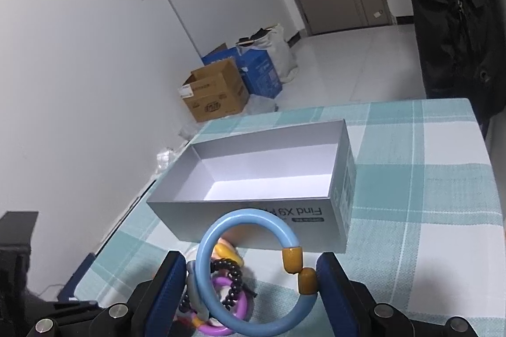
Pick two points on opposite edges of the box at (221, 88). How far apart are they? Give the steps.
Actual span: about 29.1 cm
Edge pixels: (185, 103), (242, 81)
Span in pixels = sqrt((242 - 185)^2 + (103 - 81)^2) = 61 px
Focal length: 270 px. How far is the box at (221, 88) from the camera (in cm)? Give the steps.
Distance from the camera = focal length * actual span / span in pixels = 270 * 29.1 / 61 = 128.8 cm
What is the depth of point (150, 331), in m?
0.07
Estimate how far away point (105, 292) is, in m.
0.27
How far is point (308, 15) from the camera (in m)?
2.16
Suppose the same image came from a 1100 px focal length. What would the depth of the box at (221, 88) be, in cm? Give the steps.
Distance from the camera = focal length * actual span / span in pixels = 1100 * 29.1 / 61 = 524.8 cm
